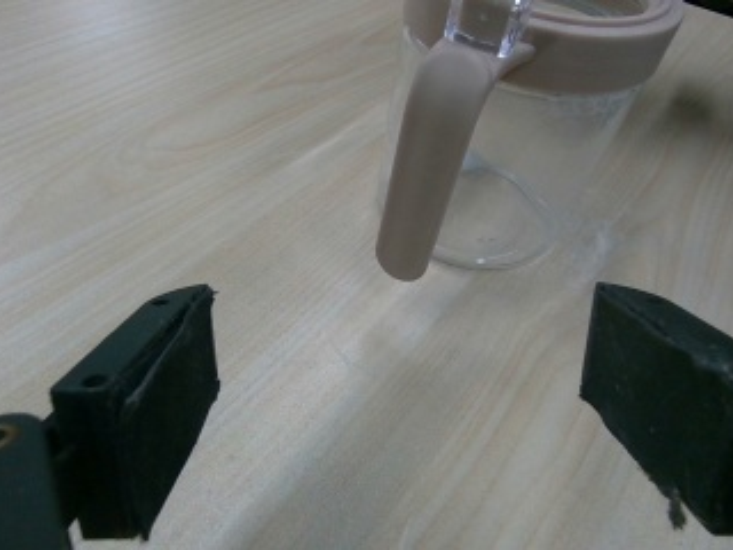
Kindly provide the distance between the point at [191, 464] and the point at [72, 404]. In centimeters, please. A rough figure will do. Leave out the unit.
8

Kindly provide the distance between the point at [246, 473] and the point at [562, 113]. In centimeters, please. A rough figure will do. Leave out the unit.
14

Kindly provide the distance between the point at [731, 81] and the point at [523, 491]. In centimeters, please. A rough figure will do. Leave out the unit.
34

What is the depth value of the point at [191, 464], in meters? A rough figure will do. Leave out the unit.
0.14

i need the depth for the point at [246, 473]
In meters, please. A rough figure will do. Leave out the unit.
0.14

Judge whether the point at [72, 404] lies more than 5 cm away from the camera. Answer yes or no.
Yes

